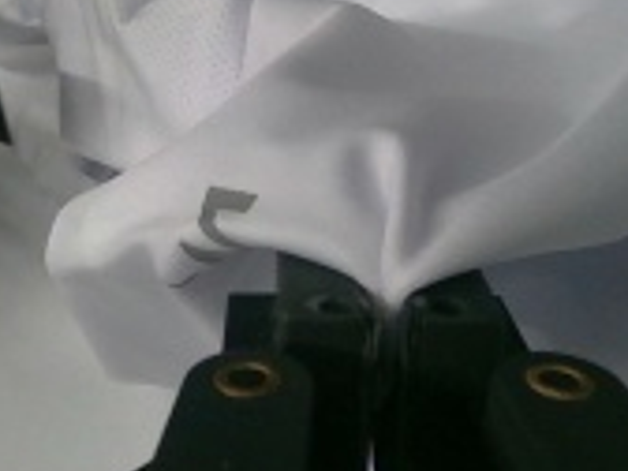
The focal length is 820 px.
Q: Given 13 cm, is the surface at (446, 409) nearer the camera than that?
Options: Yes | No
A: Yes
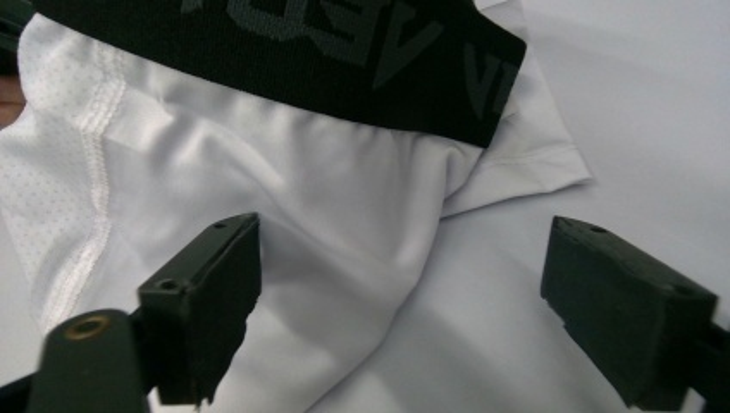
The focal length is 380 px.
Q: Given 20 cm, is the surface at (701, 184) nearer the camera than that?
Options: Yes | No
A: Yes
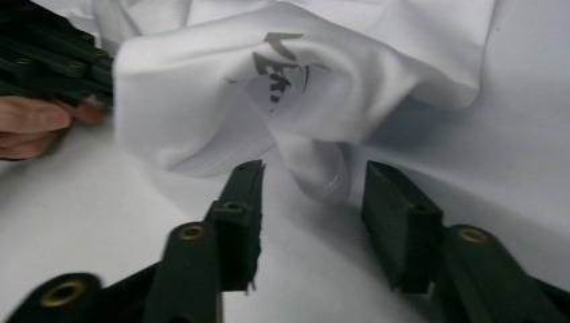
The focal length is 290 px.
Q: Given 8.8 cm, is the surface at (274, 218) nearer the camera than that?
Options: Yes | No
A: No
